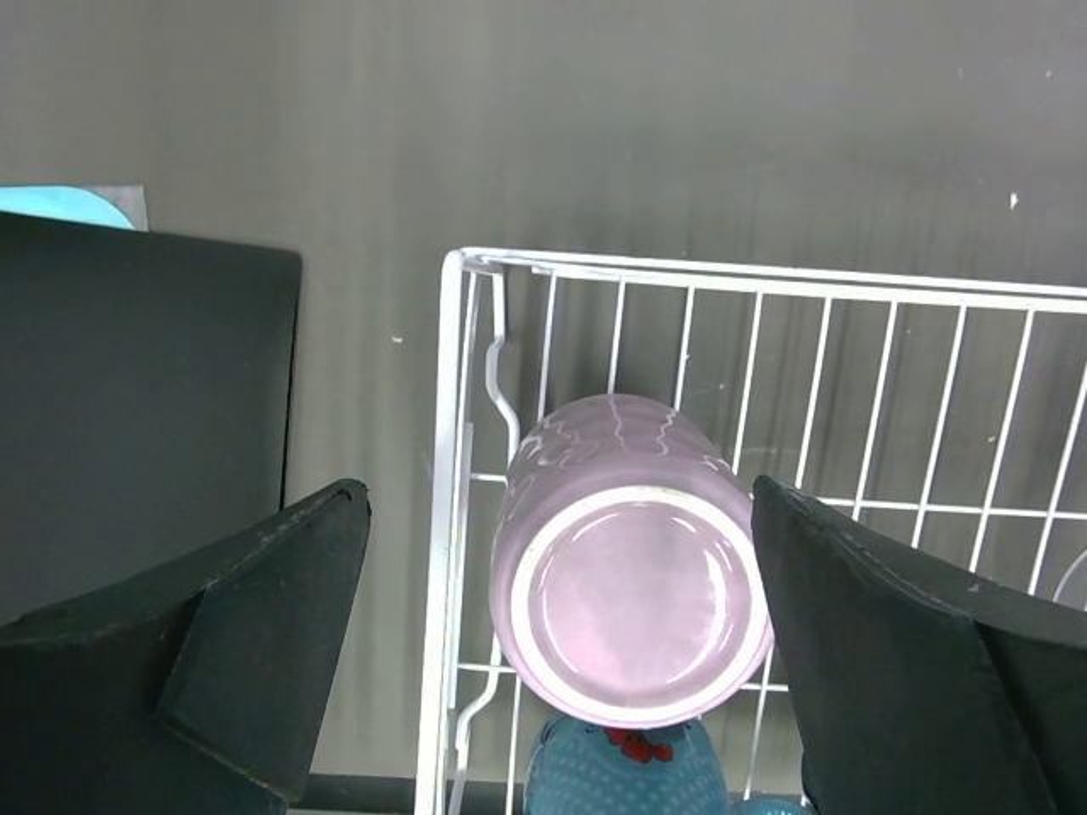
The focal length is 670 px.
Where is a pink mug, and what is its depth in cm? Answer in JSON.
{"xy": [632, 618], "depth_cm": 18.3}
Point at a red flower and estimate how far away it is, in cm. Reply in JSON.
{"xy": [632, 742], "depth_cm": 24.5}
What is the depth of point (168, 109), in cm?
28.1
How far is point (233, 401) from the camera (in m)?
0.298
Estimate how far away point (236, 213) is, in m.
0.289
